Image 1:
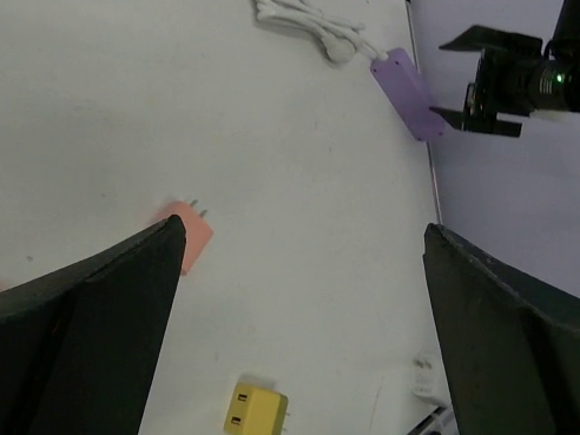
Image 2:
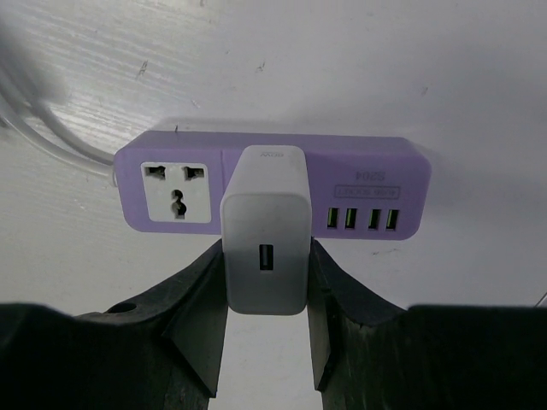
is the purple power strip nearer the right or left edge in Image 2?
Right
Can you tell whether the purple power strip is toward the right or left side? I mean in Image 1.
Right
